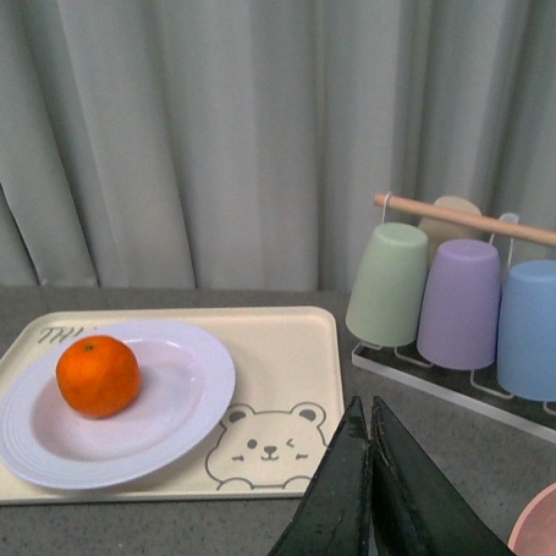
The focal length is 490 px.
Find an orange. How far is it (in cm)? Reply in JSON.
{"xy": [97, 372], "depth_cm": 45.0}
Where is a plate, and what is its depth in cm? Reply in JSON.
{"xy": [56, 449], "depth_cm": 43.2}
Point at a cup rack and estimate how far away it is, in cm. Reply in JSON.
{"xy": [472, 390], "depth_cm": 50.1}
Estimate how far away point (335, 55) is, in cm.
54.9
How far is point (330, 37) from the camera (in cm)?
54.0
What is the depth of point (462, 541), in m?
0.06
